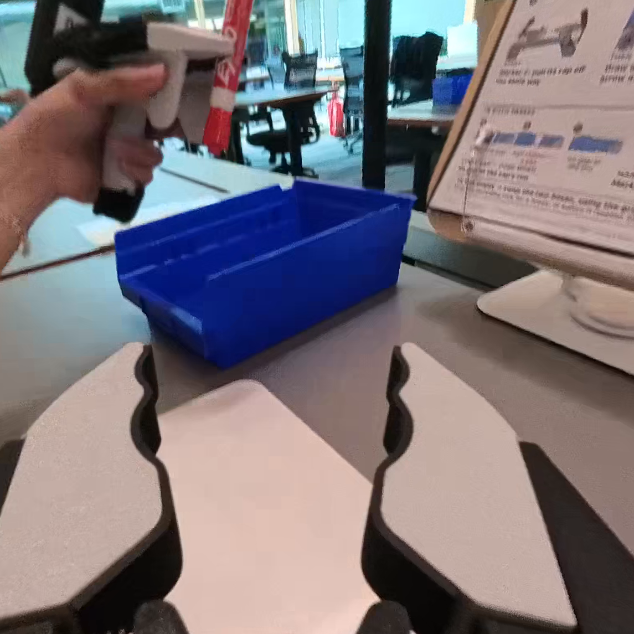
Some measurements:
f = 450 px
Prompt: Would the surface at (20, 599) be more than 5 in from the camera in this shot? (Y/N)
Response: N

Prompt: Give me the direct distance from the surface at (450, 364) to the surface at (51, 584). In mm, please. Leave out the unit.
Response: 405

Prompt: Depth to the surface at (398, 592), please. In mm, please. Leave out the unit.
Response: 68

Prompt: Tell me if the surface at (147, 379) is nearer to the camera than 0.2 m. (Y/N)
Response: Y

